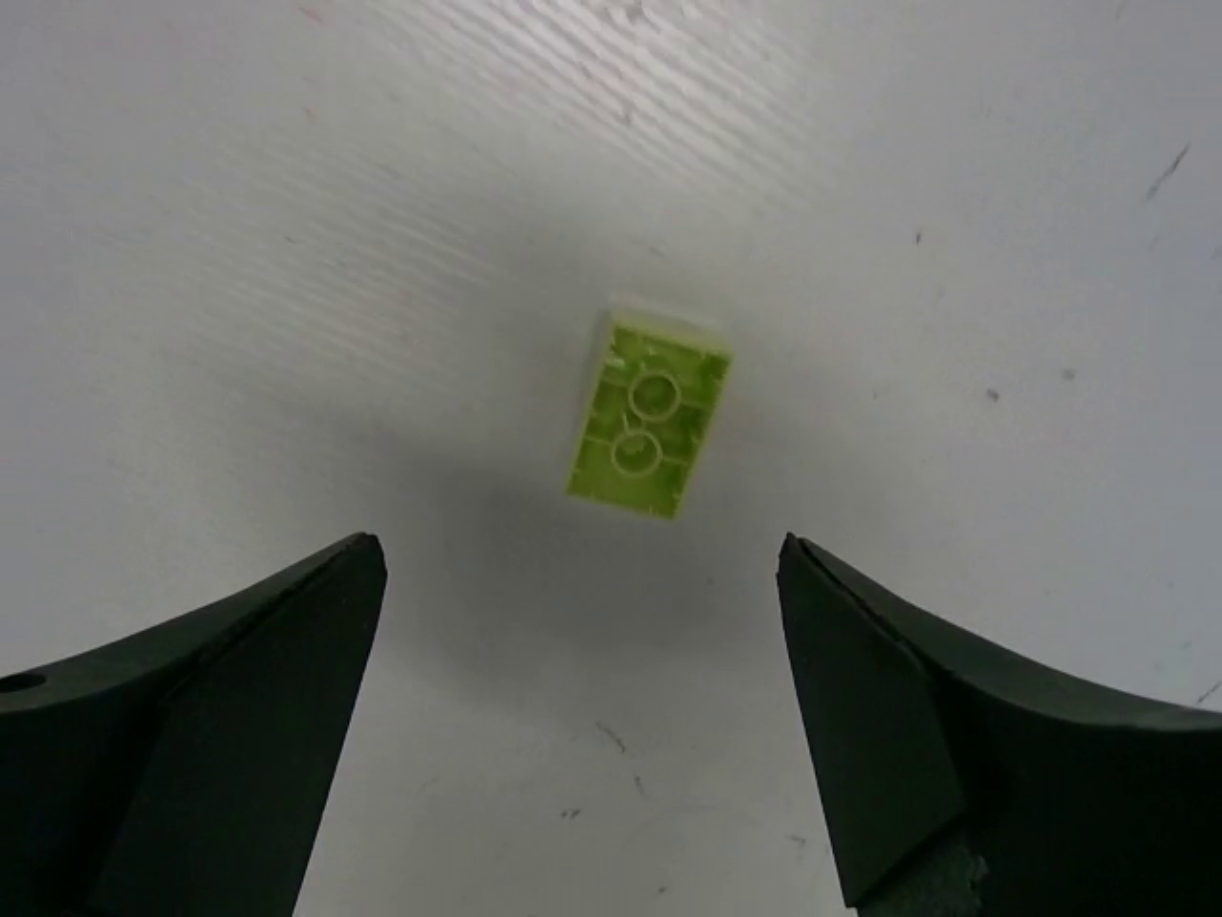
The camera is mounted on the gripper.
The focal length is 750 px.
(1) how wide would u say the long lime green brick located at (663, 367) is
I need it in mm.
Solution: 31 millimeters wide.
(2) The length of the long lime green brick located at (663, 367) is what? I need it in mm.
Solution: Roughly 53 millimeters at its longest.
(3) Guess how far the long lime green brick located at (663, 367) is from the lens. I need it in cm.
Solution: The depth is 19.5 centimeters.
